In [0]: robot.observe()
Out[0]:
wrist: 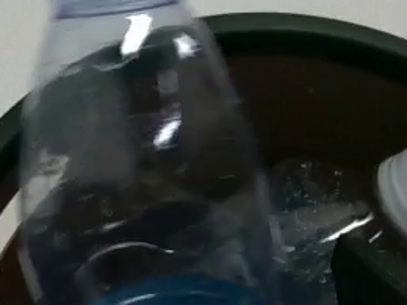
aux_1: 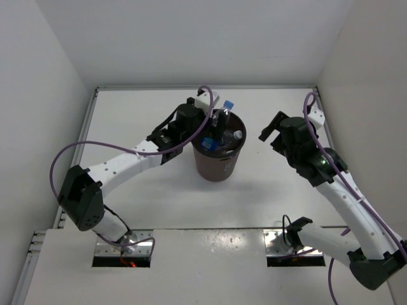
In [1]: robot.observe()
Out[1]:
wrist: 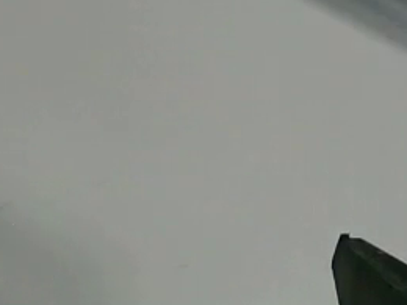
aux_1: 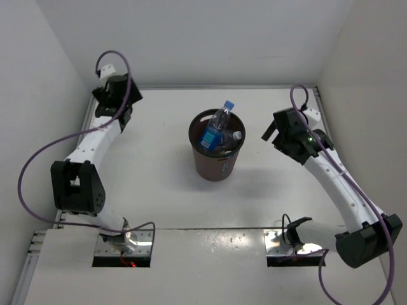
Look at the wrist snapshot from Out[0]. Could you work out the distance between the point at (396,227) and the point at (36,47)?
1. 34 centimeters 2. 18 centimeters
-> 1. 34 centimeters
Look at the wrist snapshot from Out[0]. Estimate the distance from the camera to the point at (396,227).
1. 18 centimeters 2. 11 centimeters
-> 1. 18 centimeters
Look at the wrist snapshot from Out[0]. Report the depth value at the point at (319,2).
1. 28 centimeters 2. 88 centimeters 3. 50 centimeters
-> 3. 50 centimeters
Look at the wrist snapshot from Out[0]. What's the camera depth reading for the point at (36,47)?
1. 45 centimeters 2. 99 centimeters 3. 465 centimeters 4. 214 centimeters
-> 1. 45 centimeters
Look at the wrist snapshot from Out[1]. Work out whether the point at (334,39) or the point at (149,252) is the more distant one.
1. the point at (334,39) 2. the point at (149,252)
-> 1. the point at (334,39)
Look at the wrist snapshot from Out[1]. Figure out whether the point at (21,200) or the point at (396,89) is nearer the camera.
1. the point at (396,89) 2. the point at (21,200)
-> 2. the point at (21,200)
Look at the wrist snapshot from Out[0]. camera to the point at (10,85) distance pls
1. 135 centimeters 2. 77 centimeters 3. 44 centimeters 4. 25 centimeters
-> 3. 44 centimeters
